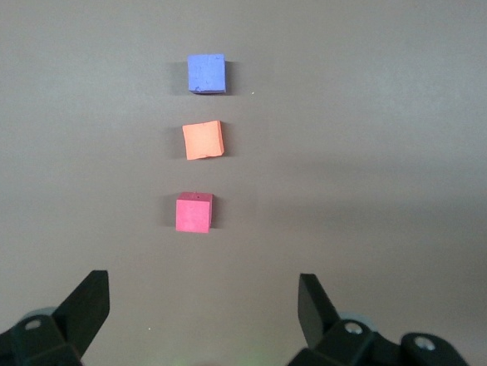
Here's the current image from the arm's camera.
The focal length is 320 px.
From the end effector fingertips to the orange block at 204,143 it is 407 mm.
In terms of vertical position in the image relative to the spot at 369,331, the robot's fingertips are further up.
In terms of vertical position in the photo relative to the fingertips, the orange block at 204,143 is further up.
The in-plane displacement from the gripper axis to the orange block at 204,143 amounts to 26 mm left and 73 mm up.
